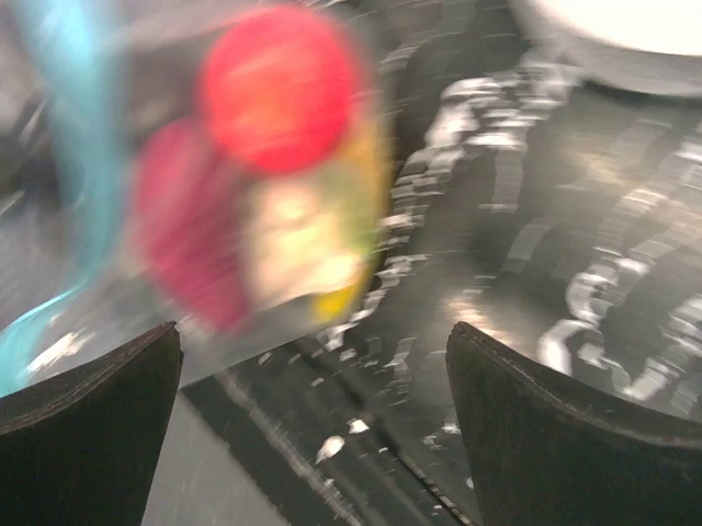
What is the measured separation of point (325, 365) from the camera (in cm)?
37.8

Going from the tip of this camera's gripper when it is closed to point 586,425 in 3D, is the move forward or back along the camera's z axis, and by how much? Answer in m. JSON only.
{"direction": "back", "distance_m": 0.075}

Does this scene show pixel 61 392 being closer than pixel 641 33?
Yes

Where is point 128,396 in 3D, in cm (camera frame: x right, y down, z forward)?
(-5.0, 3.0, 10.3)

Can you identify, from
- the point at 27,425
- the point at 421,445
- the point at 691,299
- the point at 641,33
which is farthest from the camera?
the point at 421,445

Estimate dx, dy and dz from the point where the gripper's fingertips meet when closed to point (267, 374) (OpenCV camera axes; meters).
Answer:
(-0.060, 0.075, 0.253)

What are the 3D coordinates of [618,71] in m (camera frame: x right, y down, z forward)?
(0.153, -0.110, 0.283)

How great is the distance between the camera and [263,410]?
403mm

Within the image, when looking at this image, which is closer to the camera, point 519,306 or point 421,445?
point 519,306

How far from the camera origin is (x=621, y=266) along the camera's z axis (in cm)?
29.0

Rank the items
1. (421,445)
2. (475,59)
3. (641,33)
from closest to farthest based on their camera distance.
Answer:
(641,33) < (475,59) < (421,445)

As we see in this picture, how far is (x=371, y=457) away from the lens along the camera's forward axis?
36.4 centimetres

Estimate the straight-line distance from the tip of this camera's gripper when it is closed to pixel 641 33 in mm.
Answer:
205

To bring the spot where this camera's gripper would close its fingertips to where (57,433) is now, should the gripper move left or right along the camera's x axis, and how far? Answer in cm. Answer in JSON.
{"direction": "left", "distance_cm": 3.6}

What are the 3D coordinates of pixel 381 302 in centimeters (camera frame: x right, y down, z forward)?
(2.2, 3.0, 35.5)

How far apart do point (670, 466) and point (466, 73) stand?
308 millimetres

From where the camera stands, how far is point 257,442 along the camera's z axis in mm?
406

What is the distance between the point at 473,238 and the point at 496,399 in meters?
0.227

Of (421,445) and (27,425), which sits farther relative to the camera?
(421,445)

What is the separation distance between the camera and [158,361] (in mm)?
122

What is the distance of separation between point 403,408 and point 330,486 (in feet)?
0.312

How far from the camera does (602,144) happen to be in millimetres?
291

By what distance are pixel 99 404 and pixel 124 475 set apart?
23mm

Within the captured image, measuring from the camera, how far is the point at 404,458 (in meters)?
0.353

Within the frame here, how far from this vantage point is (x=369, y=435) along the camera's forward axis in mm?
365

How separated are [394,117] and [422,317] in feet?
0.473

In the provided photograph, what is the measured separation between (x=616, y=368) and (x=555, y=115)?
0.158 m
